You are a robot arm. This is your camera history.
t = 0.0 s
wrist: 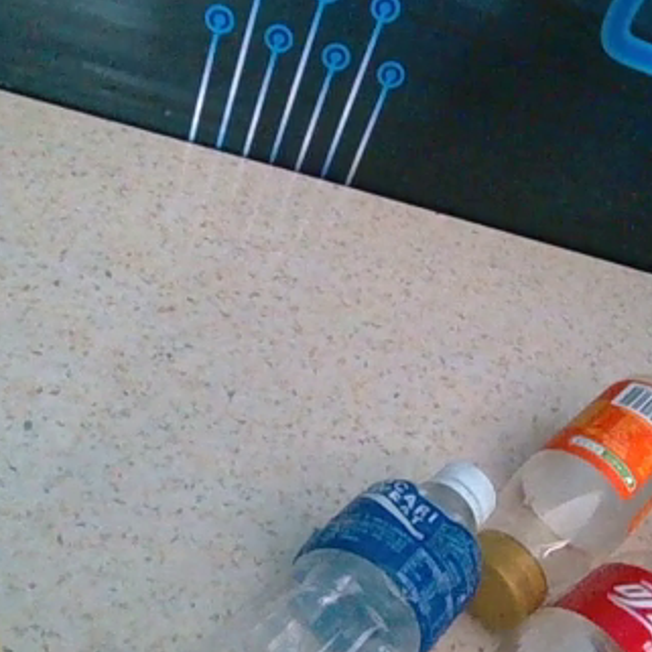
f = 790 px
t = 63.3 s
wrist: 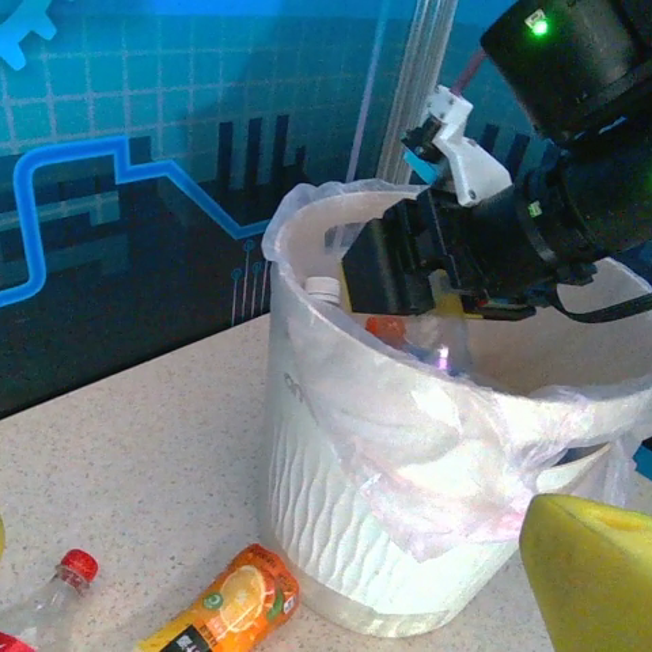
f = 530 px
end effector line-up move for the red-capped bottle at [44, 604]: 0.162 metres to the left, 0.294 metres down
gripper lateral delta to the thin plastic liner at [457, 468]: 0.100 metres to the right
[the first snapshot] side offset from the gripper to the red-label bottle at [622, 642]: 0.092 metres to the right
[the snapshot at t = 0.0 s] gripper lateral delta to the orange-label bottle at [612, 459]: 0.108 metres to the right
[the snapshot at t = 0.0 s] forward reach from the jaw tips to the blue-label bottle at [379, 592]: 0.138 metres
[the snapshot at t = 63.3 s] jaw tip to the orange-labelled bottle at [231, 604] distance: 0.352 metres
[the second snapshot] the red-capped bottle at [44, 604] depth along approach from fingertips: 0.185 metres
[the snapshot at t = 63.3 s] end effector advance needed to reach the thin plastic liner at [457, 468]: 0.140 metres
